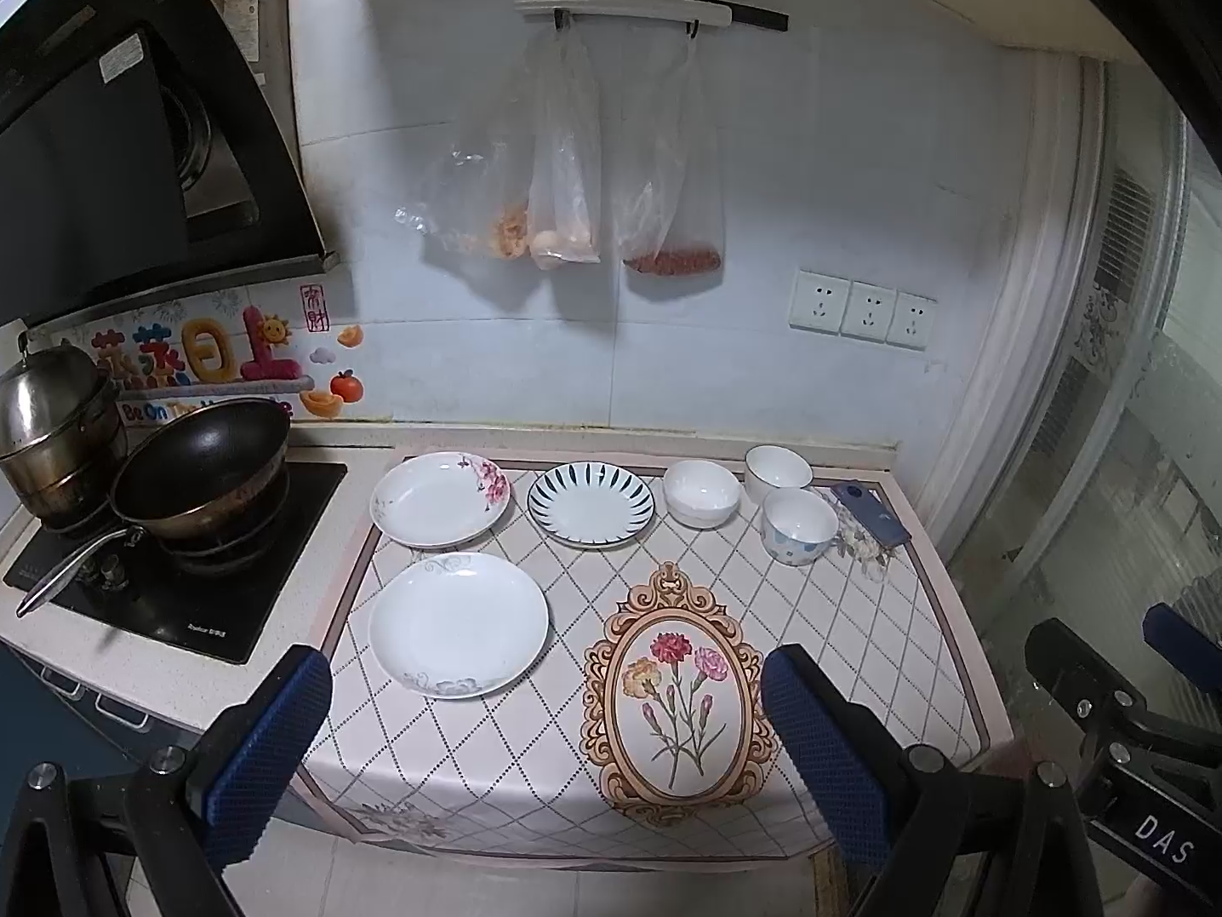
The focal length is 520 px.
Operator: need width of the blue-striped plate at 576,502
Answer in centimeters. Just the number.
Robot: 18.0
Operator: Estimate the distance that separates the white bowl at 699,490 and the blue-striped plate at 576,502. Answer in centimeters. Just the number.
Robot: 18.1
Operator: Tell me how far into the scene the black cooktop at 217,617 sits, measured from the camera. Answer in centimeters. Just the number.
Robot: 58.4
Operator: Along the viewing direction, how far away is the blue-striped plate at 576,502? Answer in centimeters. Just the number.
Robot: 76.3
Operator: The white bowl at 699,490 is how far from the camera? Answer in centimeters. Just the number.
Robot: 73.0
